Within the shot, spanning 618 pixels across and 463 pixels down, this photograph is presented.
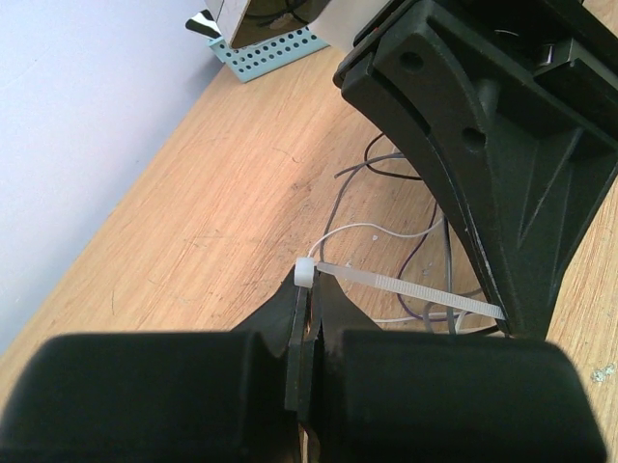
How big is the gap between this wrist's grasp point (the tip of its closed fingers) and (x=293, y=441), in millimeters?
77

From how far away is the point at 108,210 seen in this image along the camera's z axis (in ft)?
2.08

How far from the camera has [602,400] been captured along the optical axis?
18.1 centimetres

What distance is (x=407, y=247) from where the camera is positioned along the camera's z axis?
287mm

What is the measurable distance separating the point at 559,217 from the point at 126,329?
406 millimetres

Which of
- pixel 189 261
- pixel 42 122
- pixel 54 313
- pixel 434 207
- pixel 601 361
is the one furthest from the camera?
pixel 42 122

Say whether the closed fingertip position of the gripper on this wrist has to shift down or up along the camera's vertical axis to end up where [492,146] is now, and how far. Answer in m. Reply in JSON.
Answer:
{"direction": "up", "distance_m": 0.046}

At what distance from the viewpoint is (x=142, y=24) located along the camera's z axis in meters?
0.63

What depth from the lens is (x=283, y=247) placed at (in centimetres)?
35.5

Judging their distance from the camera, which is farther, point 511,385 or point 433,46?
point 433,46

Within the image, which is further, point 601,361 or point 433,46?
point 601,361

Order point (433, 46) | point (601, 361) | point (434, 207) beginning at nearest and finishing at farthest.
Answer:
point (433, 46) → point (601, 361) → point (434, 207)

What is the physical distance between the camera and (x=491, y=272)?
0.457ft

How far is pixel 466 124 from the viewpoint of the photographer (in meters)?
0.12

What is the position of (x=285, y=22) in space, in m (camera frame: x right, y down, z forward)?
(-0.009, -0.076, 0.135)

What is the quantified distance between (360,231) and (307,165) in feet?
0.40

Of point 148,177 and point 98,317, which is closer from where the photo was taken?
point 98,317

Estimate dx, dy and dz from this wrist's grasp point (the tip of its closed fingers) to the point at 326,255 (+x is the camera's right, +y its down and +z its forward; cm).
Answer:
(2.1, 0.1, 17.3)

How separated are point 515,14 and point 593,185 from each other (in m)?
0.07

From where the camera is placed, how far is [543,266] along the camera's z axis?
0.14 metres

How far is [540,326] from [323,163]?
0.29m

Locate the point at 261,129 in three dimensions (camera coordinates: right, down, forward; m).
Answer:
(-0.064, -0.137, 0.502)

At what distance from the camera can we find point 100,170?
2.015 feet

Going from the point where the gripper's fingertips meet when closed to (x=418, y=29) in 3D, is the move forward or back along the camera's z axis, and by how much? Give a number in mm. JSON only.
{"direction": "back", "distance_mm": 41}

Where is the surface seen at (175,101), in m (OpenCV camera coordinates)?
(-0.248, -0.242, 0.695)

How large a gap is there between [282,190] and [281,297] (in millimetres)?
307

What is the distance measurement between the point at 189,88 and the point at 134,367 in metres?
0.77
